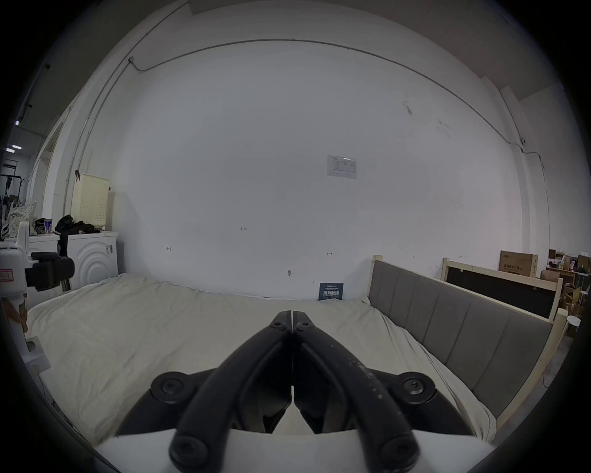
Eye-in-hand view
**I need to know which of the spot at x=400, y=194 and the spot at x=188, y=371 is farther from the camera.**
the spot at x=400, y=194

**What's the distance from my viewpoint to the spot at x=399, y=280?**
31.3 inches

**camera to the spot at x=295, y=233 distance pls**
47.1 inches

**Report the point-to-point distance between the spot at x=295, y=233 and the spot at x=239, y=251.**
16.1 inches

